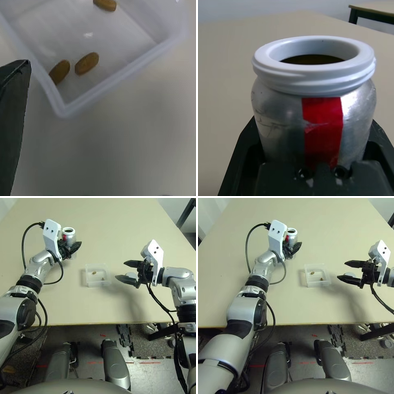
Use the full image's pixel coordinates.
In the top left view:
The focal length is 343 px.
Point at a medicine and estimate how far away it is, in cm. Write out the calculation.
Position in the image: (87, 63)
Endpoints: (74, 72), (98, 56)
Apparent size = √((98 - 74)² + (72 - 56)²) = 29 px
Real size ≈ 1.6 cm
Depth = focal length · real size / apparent size = 343 · 1.6 / 29 = 18.9 cm
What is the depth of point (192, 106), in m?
0.185
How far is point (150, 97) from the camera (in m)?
0.189
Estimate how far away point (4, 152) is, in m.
0.089
